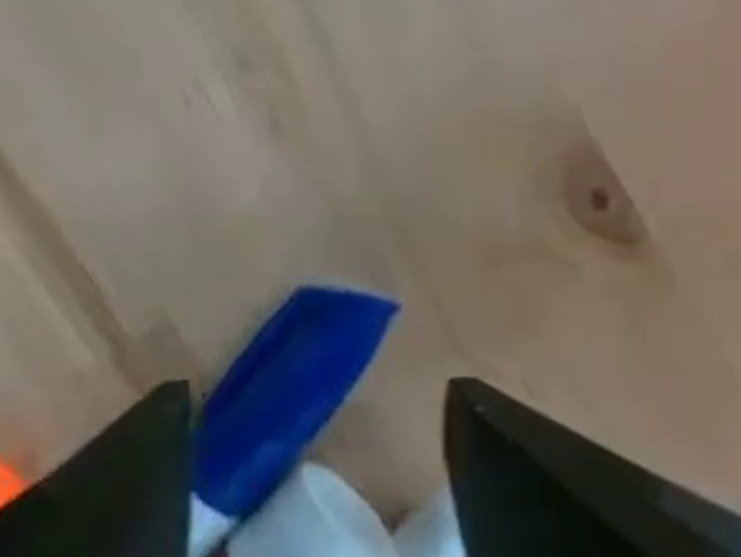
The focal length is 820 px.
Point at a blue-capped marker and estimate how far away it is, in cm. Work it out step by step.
Position in the image: (280, 390)
Endpoints: (220, 383), (304, 446)
Span in the image = √((304 − 220)² + (446 − 383)²) = 105 px
Real span ≈ 1.5 cm
Depth = focal length × real span ÷ span in the image = 820 × 1.5 ÷ 105 = 11.7 cm
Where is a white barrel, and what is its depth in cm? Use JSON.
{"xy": [308, 553], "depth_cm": 10.9}
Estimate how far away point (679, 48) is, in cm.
11.0
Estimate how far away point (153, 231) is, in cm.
12.0
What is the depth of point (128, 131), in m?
0.118
